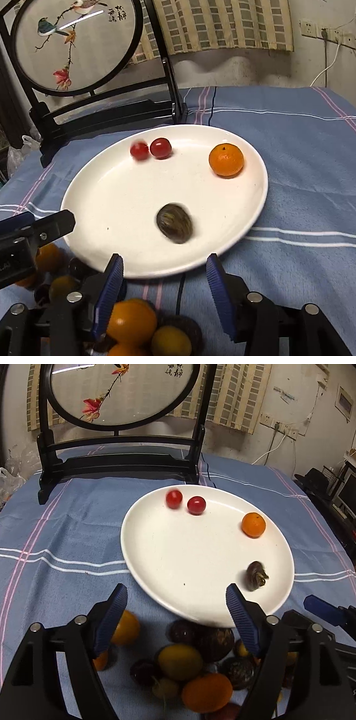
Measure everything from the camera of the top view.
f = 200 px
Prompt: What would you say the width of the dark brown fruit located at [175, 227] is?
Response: 3.0 cm.

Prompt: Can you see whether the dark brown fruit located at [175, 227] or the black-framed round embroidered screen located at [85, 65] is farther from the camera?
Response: The black-framed round embroidered screen.

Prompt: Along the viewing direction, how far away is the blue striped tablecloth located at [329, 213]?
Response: 17.7 cm.

